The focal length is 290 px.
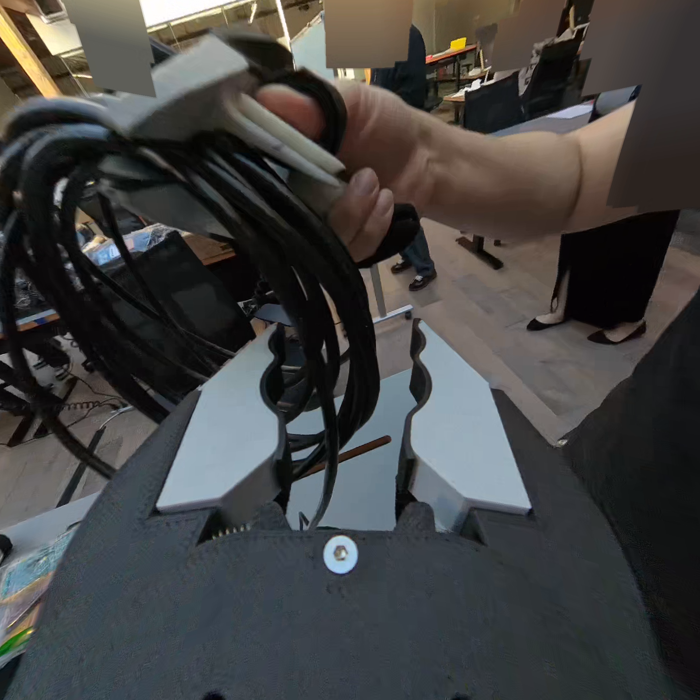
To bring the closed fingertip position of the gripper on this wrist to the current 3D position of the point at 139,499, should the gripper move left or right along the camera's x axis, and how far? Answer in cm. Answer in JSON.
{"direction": "left", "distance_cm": 4.4}

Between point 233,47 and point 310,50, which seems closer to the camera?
point 233,47

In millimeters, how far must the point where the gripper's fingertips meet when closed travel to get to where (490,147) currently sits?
190

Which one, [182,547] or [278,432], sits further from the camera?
[278,432]

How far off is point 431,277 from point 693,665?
221.9 centimetres

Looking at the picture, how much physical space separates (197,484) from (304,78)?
0.149 metres

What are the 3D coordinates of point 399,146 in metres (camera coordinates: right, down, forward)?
(0.030, -0.125, 0.181)

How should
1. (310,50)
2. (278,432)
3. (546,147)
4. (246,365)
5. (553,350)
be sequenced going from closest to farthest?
1. (278,432)
2. (246,365)
3. (546,147)
4. (310,50)
5. (553,350)

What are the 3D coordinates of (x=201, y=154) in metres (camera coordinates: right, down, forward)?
(-0.043, -0.057, 0.085)

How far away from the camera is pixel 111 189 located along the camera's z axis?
0.081 metres

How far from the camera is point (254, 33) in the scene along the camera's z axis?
0.380ft

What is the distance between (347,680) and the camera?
0.125 feet

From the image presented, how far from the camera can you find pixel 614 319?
1.603 meters

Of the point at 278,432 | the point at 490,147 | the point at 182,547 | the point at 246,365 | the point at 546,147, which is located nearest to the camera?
the point at 182,547

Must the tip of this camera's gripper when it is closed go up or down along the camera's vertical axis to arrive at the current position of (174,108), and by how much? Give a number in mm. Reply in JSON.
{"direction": "up", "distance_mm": 47}

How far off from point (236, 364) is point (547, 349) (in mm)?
1917

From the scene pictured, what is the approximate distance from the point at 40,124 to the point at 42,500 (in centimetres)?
247.2

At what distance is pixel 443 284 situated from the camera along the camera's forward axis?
2.254 metres

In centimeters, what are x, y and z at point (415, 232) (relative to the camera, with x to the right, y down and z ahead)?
(4.1, -7.4, 18.4)

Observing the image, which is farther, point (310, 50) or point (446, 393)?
point (310, 50)

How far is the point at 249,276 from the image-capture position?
160.9cm

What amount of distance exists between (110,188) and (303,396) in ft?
0.315

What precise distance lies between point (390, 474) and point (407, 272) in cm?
212.1

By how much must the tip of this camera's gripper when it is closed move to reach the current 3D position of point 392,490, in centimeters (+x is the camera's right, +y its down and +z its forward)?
(8.7, 29.9, 44.4)

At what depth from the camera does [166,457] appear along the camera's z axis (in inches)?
2.81

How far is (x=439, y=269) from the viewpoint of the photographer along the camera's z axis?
2.406 m

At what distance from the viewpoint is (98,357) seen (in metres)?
0.129
